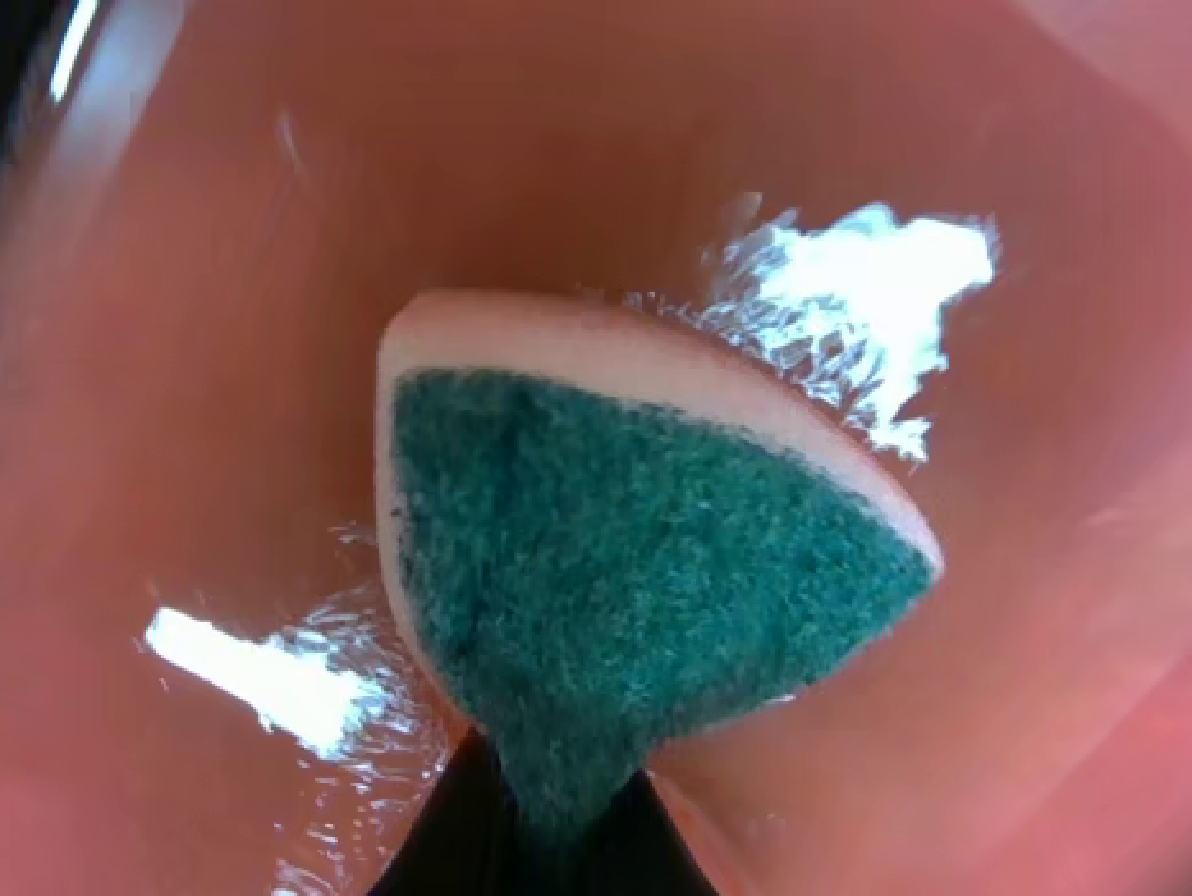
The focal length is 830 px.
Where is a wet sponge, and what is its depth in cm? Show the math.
Pixel: (650, 572)
Edge pixels: (428, 657), (746, 433)
Apparent span = √((746 − 428)² + (657 − 433)²) = 389 px
True span ≈ 3.3 cm
Distance from the camera = focal length × true span ÷ apparent span = 830 × 3.3 ÷ 389 = 7.0 cm
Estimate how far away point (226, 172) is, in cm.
8.7
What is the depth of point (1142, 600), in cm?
10.0
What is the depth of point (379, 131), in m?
0.086
